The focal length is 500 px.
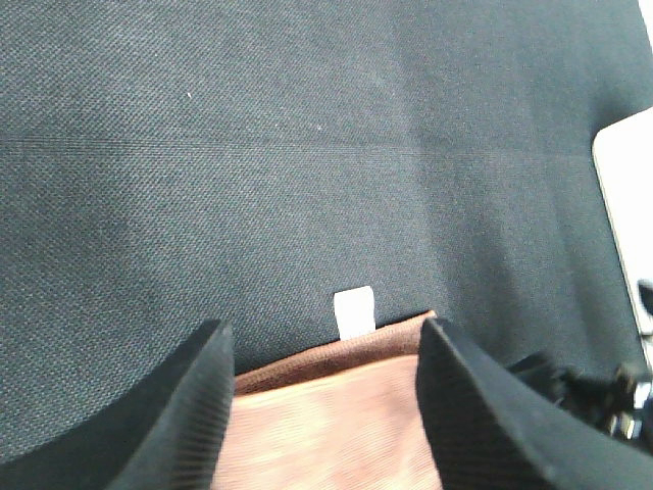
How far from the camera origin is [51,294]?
20.6cm

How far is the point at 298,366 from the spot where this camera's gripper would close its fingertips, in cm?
14.8

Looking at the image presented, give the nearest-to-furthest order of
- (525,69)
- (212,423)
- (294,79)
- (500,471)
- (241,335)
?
1. (500,471)
2. (212,423)
3. (241,335)
4. (294,79)
5. (525,69)

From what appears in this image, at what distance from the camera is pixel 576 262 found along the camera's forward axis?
1.443 feet

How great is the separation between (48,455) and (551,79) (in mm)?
504

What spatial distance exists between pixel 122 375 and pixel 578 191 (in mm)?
414

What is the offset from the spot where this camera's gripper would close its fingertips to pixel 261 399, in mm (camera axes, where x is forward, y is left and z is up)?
(116, 29, -51)

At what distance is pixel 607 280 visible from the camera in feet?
1.516

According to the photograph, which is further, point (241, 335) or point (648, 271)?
point (648, 271)

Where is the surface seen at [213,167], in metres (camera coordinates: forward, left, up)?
(0.259, 0.057, 0.028)

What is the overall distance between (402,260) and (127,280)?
16.9cm

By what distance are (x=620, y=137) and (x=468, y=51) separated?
188 mm

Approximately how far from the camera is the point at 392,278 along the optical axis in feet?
1.032

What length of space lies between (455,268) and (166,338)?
0.668ft

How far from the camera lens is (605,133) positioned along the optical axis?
1.603 ft

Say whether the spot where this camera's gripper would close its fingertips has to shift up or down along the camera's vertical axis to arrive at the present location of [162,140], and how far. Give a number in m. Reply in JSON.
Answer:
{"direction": "up", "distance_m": 0.072}

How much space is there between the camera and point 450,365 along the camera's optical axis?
96 mm

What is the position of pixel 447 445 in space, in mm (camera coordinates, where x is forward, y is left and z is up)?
(100, -24, -44)

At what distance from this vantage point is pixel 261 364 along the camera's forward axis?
0.251 metres

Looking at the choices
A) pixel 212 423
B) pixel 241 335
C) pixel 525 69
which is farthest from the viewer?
pixel 525 69

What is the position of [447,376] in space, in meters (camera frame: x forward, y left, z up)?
(0.098, -0.024, -0.030)

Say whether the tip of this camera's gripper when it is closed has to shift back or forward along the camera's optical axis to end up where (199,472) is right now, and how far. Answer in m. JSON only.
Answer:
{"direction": "back", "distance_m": 0.027}

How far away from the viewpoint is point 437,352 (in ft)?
0.343

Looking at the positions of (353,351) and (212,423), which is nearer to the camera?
(212,423)

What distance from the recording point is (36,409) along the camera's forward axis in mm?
195
